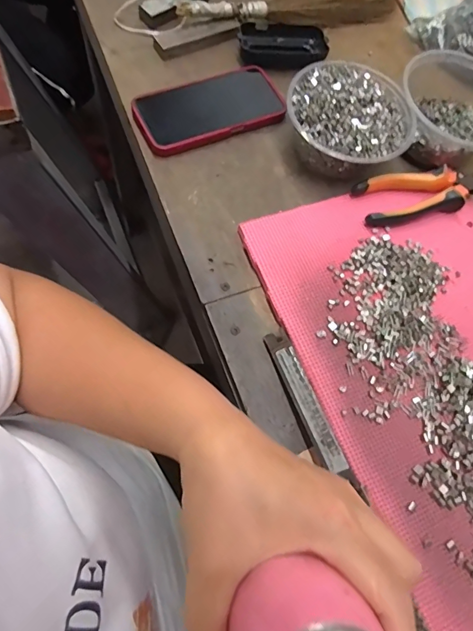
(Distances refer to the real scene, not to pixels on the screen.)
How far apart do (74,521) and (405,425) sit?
0.271 meters

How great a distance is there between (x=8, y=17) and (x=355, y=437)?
3.946ft

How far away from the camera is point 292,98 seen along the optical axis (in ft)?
1.324

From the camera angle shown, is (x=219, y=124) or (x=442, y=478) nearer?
(x=442, y=478)

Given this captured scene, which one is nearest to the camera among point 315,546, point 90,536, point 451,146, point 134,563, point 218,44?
point 315,546

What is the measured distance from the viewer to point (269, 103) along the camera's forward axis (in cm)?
46.1

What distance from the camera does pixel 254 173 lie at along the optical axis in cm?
44.5

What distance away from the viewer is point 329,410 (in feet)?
1.135

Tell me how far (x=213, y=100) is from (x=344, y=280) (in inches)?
10.14

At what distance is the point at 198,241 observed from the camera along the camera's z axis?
405 mm

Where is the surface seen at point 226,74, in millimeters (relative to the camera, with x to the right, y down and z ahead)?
(-12, -290, 478)

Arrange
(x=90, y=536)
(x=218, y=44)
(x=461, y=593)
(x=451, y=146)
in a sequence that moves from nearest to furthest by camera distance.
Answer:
(x=90, y=536), (x=461, y=593), (x=451, y=146), (x=218, y=44)

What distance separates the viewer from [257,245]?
15.56 inches

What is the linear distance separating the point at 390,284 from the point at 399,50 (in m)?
0.380

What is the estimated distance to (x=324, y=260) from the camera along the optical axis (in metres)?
0.396

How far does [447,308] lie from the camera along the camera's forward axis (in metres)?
0.395

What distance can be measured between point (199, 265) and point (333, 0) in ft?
1.430

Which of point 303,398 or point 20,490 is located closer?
point 20,490

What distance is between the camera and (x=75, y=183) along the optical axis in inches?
39.55

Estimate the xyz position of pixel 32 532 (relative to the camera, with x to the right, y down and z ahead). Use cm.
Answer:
(-9.5, 10.1, 18.6)

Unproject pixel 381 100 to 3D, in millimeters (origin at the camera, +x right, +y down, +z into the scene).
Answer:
(152, -224, 415)

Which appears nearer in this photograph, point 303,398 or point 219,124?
point 303,398

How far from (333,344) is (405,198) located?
0.191 metres
